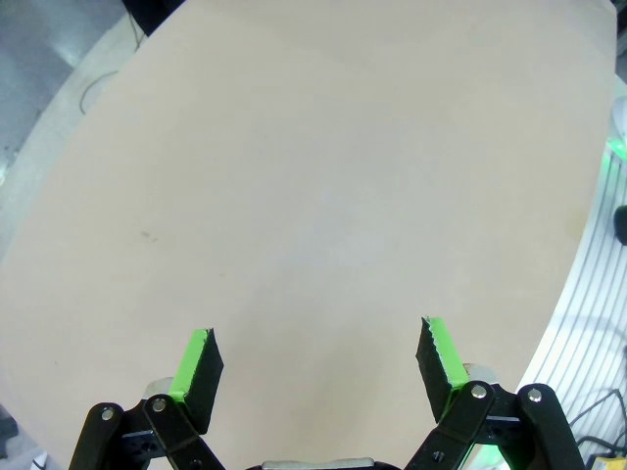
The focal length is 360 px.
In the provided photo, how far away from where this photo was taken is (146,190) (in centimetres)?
35.4

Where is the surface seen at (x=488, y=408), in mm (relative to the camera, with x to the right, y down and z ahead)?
(49, 47, 82)

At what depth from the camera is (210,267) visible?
0.344 m

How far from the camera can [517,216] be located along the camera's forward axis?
0.360 m

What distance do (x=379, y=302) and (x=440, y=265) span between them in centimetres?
7.4

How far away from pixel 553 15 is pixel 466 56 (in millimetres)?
256

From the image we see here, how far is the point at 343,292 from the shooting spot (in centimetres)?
34.4

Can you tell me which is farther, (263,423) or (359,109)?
(359,109)

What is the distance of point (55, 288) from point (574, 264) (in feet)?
2.553

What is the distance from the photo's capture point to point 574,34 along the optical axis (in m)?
0.411

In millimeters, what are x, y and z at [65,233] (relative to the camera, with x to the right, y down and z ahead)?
(-290, -8, 345)

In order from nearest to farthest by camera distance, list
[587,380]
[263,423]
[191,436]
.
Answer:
[191,436]
[263,423]
[587,380]

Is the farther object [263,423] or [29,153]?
[29,153]

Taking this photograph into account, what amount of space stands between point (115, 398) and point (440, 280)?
37.3cm

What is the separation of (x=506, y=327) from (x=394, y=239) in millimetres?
163

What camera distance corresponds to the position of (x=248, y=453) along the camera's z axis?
12.47 inches

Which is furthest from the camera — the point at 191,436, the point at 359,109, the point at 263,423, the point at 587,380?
the point at 587,380

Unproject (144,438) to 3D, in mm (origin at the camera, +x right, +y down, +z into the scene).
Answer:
(-51, 59, 86)

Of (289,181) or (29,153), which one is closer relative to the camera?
(289,181)

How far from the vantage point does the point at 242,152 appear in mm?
362

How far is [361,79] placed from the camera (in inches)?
14.88

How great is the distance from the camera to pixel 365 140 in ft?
1.204

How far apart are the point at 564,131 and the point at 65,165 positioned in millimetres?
650
